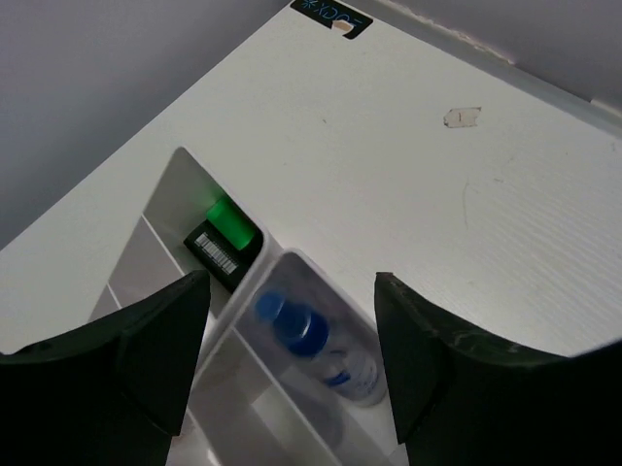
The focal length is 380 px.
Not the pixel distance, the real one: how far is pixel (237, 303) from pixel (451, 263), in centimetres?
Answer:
Around 17.6 cm.
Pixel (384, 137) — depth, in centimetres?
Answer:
Around 34.3 cm.
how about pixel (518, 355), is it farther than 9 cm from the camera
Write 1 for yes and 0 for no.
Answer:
0
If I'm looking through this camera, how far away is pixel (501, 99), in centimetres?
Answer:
Around 32.4 cm.
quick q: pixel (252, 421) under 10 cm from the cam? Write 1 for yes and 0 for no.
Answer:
0
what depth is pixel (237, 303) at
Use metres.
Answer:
Around 0.176 m.
